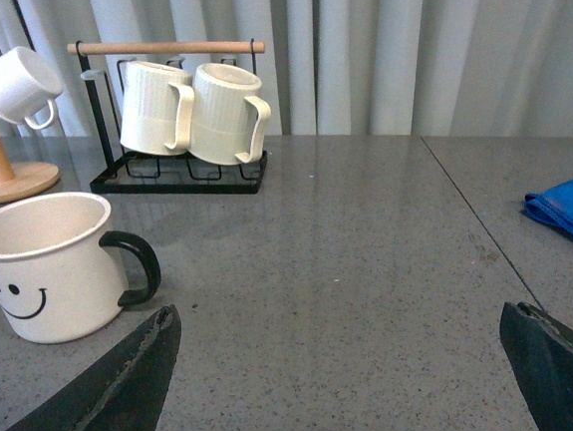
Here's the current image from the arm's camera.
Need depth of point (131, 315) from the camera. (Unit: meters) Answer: 0.325 m.
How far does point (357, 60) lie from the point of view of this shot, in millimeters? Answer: 693 mm.
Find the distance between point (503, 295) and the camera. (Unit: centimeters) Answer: 33.6 cm.
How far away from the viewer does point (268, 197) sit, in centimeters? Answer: 51.8 cm.
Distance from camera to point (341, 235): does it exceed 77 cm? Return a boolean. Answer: False
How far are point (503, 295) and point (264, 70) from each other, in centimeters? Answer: 53.8 cm.
